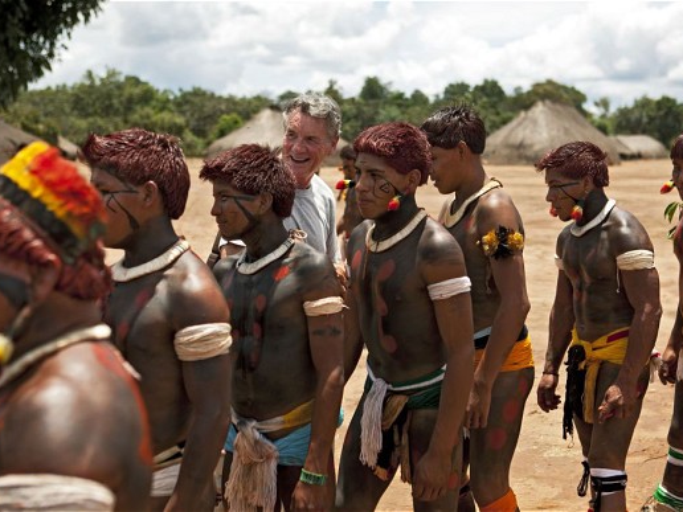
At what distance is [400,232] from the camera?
4.55m

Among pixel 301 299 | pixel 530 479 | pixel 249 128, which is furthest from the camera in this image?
pixel 249 128

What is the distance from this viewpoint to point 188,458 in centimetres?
345

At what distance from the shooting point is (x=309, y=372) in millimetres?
4396

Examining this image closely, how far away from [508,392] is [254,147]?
199cm

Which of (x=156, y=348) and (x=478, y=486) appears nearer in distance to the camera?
(x=156, y=348)

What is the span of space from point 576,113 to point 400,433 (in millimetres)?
43818

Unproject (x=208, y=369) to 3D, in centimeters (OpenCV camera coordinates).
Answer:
(-45, 39, 346)

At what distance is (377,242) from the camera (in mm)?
4655

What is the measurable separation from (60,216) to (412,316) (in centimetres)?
245

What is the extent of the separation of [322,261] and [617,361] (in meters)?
2.18

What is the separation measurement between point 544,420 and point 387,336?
4.40 m

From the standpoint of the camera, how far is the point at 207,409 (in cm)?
343

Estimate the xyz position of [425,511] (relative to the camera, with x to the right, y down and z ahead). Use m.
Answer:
(0.37, 1.12, 4.48)

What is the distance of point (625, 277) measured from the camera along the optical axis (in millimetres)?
5603

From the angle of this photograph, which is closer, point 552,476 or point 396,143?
point 396,143

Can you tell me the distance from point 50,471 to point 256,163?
8.16ft

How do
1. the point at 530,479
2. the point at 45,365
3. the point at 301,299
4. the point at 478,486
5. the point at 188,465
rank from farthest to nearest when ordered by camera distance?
the point at 530,479 → the point at 478,486 → the point at 301,299 → the point at 188,465 → the point at 45,365

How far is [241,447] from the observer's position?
4.45 metres

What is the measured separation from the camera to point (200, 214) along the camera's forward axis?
22.7 metres

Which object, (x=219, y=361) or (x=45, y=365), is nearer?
(x=45, y=365)

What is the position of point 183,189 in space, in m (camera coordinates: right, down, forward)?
(-0.60, -0.25, 3.85)

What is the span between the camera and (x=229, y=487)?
4.52 m
